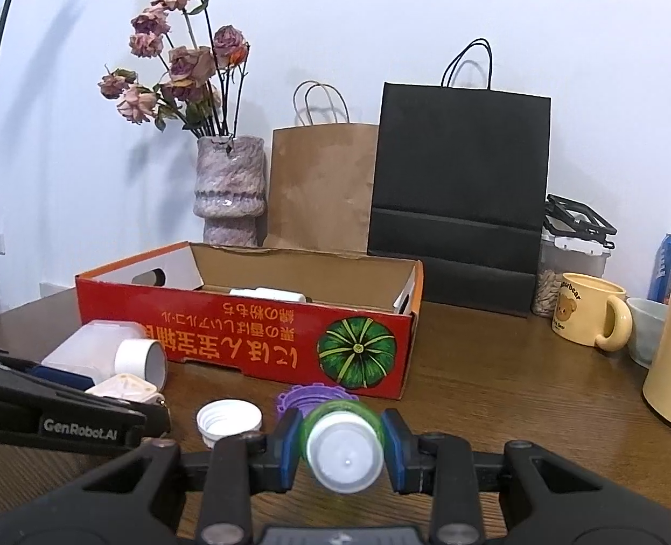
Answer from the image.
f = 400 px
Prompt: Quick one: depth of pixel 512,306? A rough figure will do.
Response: 21 in

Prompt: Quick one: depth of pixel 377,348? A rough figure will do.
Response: 11 in

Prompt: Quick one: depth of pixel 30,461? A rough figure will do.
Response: 7 in

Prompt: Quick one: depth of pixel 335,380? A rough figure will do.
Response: 12 in

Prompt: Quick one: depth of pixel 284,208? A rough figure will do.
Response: 28 in

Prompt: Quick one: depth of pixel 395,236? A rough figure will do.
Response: 23 in

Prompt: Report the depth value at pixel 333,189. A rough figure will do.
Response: 26 in

